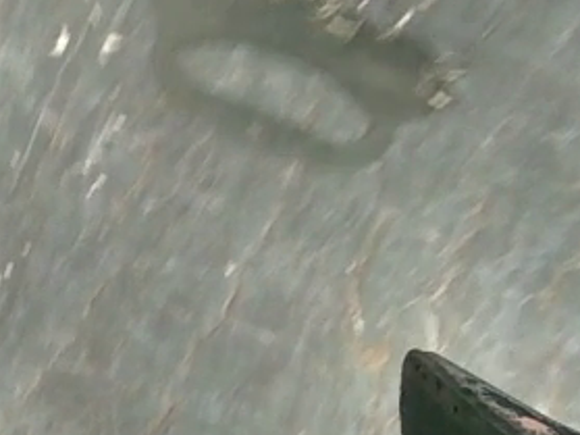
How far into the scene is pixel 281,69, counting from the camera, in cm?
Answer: approximately 45.1 cm
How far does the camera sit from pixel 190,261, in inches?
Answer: approximately 16.5 in
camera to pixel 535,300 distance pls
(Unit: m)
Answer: approximately 0.435 m
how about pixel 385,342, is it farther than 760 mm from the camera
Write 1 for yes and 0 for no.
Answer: 0
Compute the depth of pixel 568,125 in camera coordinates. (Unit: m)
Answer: approximately 0.460 m
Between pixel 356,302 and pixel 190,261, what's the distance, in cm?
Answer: approximately 7.9 cm
